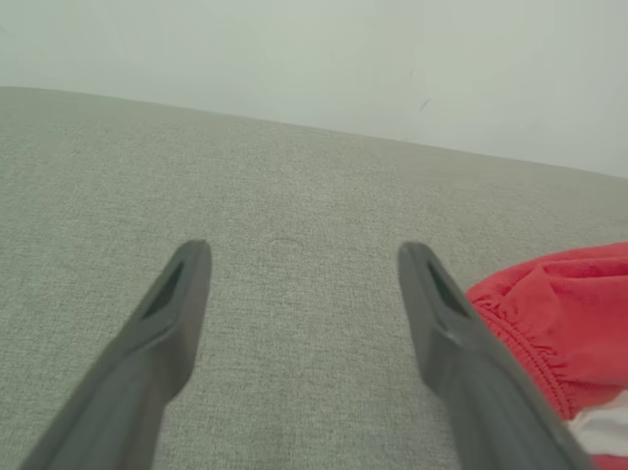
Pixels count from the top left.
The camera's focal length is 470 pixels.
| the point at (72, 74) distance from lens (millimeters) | 623 |
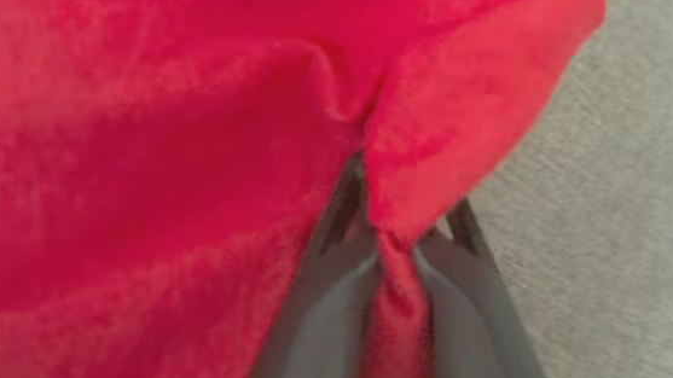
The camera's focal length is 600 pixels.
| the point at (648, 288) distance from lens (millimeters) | 144 |
